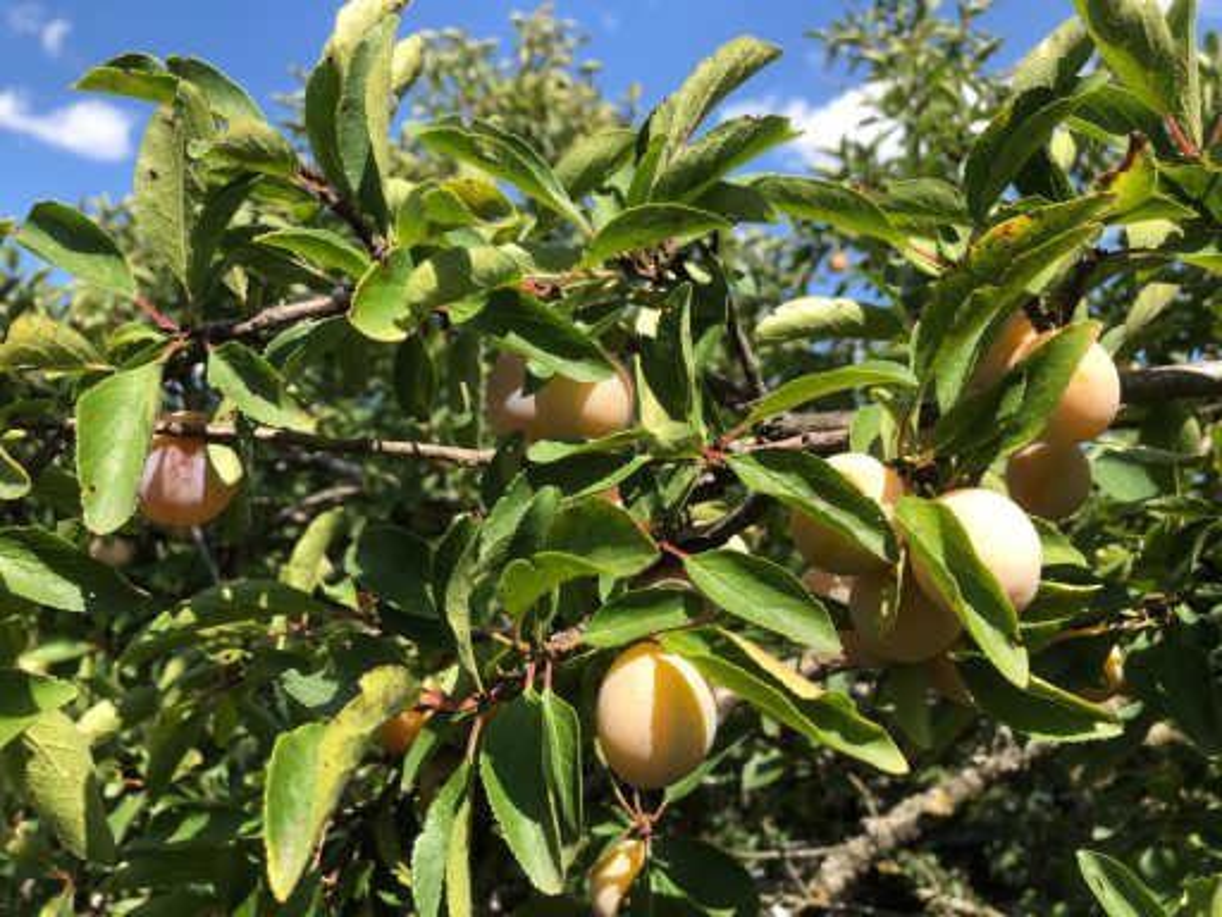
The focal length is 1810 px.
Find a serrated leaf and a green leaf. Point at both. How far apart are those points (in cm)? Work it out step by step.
Serrated leaf: at (323, 772), depth ≈ 31.9 cm
Green leaf: at (788, 696), depth ≈ 34.5 cm
Offset in the image plane ≈ 8.5 cm
Depth offset = 34.5 − 31.9 = 2.6 cm
Distance = √(offset in the image plane² + depth offset²) = √(8.5² + 2.6²) = 8.9 cm
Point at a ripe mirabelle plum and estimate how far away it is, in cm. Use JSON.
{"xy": [655, 717], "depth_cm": 37.5}
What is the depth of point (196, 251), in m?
0.399
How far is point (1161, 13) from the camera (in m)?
0.385
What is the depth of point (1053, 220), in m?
0.340
